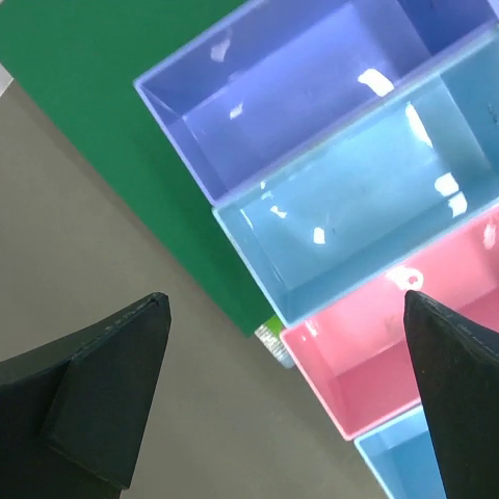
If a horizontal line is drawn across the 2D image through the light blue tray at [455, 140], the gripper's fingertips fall below it.
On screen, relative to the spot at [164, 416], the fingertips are higher.
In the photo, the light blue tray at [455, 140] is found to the right of the gripper.
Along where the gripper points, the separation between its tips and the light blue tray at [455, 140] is 143 mm.
